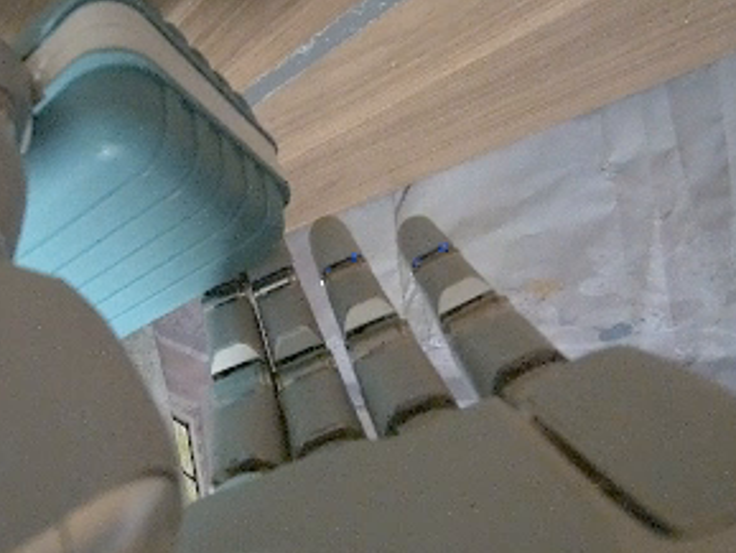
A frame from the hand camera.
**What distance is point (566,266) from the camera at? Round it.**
Looks like 48 cm.

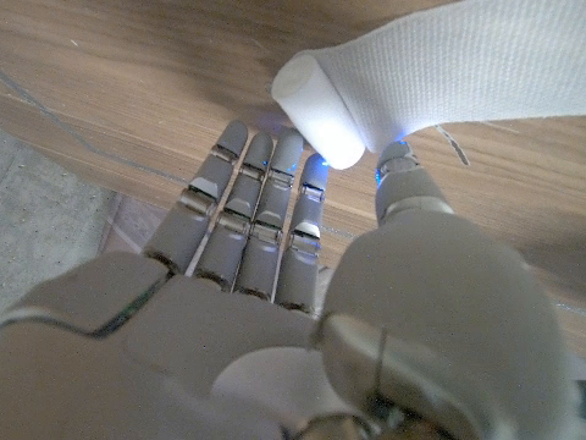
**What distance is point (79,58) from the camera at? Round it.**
Looks like 17 cm.

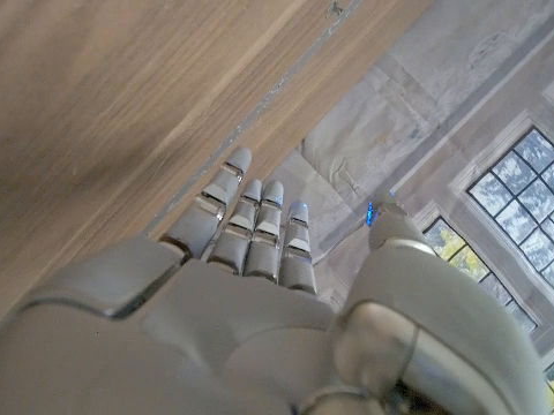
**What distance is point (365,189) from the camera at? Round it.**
Looks like 52 cm.

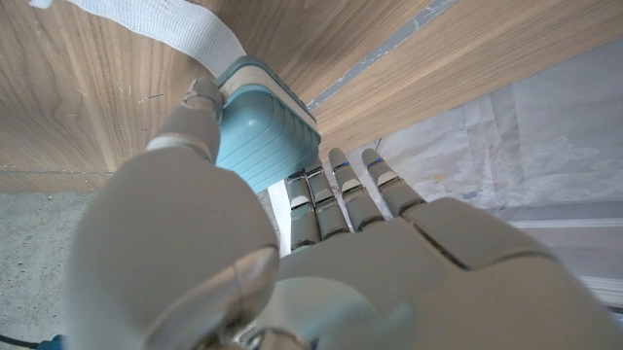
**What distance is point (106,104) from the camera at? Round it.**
Looks like 25 cm.

